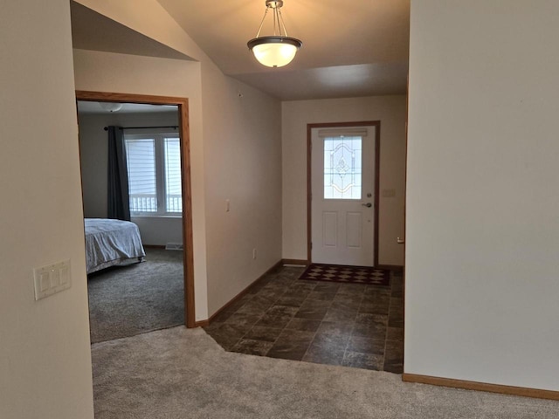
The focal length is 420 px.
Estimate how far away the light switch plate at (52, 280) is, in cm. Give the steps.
Edges: (33, 285), (71, 274)
Physical span ≈ 14.2 cm
Span in pixels = √((71 - 33)² + (285 - 274)²) = 40 px
Distance = focal length × physical span / span in pixels = 420 × 14.2 / 40 = 149.1 cm
